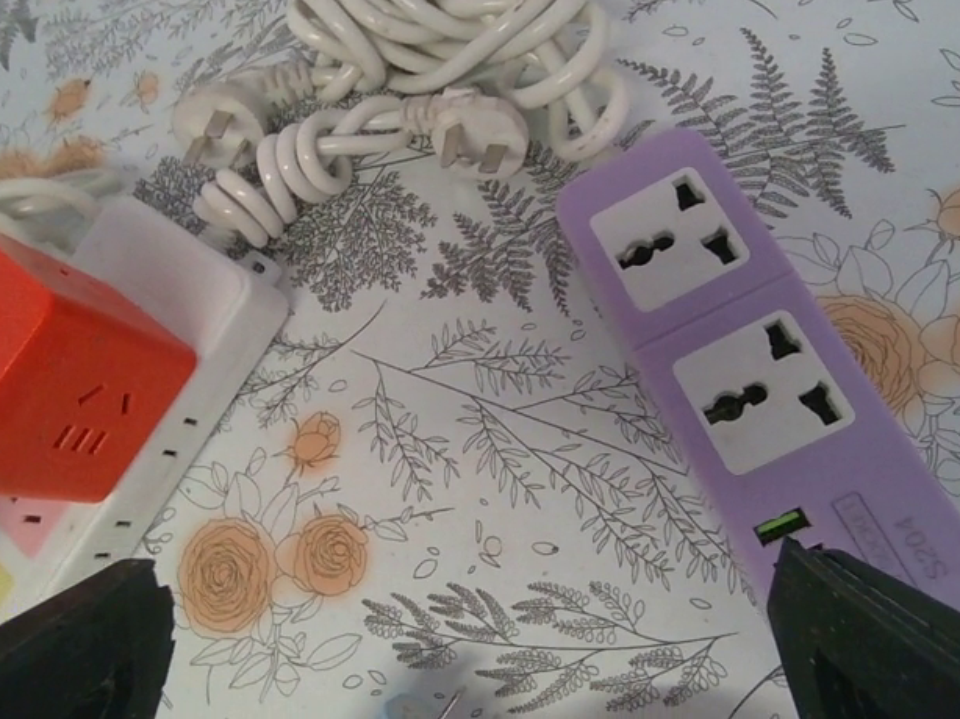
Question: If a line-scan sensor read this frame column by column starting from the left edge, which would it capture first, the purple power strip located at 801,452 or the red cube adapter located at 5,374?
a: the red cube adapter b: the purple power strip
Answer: a

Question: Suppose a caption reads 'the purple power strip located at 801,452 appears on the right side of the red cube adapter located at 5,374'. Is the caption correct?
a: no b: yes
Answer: b

